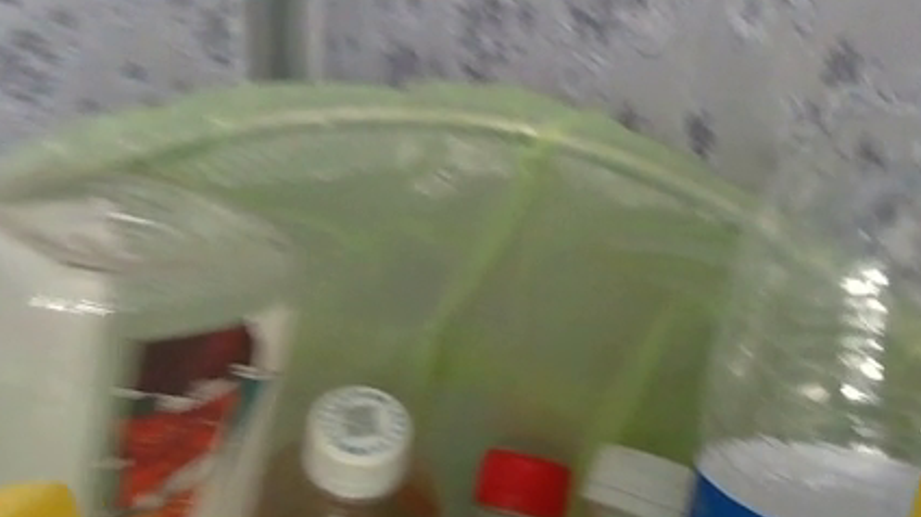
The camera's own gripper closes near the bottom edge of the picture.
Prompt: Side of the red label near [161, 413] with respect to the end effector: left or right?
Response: left

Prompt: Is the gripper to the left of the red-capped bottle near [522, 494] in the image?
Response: Yes

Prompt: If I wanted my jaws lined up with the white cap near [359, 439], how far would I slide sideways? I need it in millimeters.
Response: left: 39

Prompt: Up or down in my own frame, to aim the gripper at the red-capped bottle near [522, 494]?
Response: down

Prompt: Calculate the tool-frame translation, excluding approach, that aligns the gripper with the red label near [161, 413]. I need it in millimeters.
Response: left: 58 and down: 27

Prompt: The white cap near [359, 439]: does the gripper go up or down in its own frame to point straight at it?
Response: down

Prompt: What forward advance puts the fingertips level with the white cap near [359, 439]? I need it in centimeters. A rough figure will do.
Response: 13

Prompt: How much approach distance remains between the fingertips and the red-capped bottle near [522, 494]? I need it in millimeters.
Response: 134

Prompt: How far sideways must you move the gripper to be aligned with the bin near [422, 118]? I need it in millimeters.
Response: left: 17

